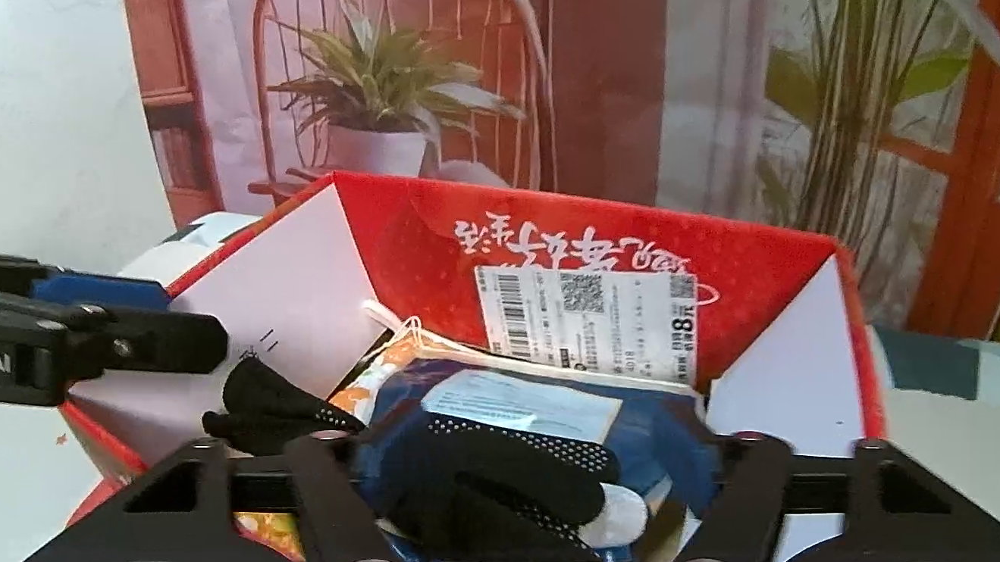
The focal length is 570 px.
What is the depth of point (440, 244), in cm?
36.3
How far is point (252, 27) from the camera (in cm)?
65.8
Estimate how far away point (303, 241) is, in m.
0.342
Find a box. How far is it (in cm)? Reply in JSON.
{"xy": [290, 287], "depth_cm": 33.2}
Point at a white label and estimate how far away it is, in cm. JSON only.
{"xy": [589, 321], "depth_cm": 35.2}
